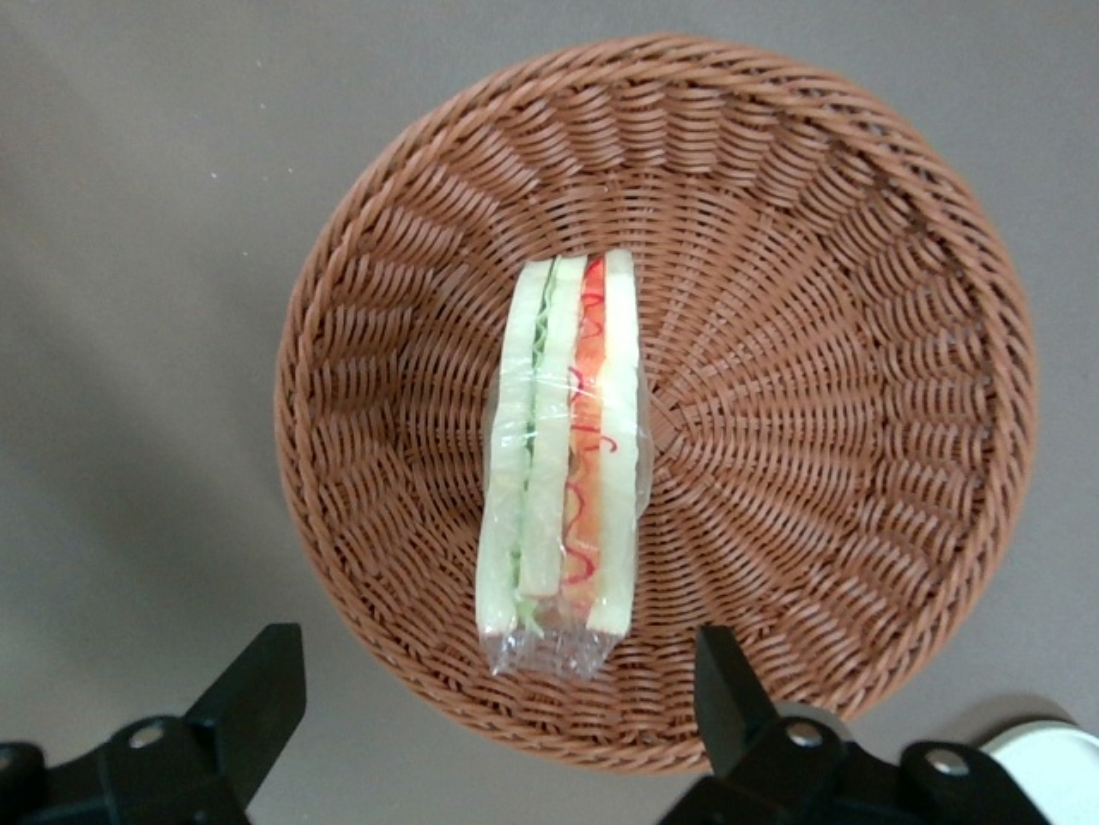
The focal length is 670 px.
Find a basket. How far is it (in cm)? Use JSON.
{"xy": [837, 348], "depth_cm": 28.5}
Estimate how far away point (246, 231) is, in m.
0.31
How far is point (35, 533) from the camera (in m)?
0.34
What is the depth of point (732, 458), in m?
0.30
